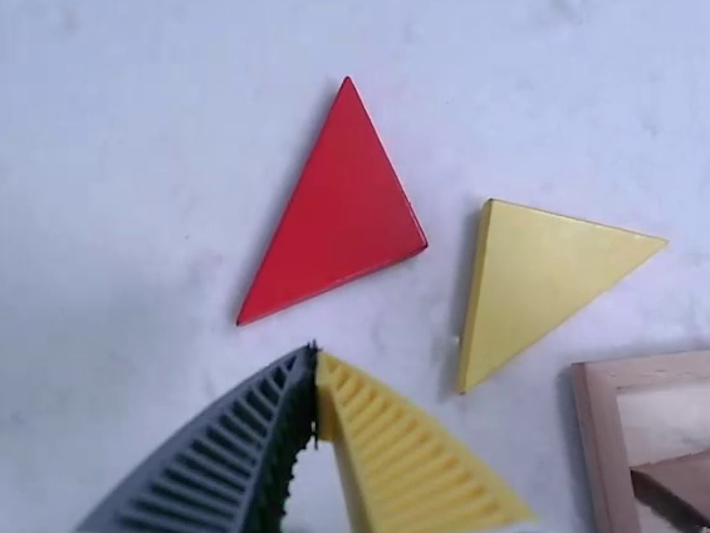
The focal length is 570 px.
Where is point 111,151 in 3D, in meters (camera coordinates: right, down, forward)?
(-0.080, -0.038, 0.185)

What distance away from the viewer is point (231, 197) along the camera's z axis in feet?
0.616

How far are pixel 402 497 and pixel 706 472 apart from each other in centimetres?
15.4

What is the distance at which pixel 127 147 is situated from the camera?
7.35 inches

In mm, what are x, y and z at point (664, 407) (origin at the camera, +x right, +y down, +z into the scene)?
(104, 48, 193)

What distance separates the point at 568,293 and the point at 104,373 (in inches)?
5.85

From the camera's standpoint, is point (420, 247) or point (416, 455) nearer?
point (416, 455)

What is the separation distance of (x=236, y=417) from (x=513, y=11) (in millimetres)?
192

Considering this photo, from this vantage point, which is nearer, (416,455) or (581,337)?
(416,455)

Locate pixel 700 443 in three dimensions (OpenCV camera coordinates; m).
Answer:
(0.116, 0.059, 0.192)

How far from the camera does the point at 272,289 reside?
0.175m

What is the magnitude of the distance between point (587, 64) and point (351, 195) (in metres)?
0.111

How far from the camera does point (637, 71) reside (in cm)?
22.3

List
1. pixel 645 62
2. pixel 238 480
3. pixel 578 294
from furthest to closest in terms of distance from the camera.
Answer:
pixel 645 62 → pixel 578 294 → pixel 238 480

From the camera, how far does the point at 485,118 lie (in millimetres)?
209

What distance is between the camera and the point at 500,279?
186 mm

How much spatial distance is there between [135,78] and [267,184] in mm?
57

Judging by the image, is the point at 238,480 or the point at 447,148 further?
the point at 447,148

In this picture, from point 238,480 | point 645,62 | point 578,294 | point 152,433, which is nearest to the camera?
point 238,480

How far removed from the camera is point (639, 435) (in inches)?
7.46

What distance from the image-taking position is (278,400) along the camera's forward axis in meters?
0.110

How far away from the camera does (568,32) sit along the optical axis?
0.730 ft

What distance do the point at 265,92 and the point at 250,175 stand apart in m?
0.031
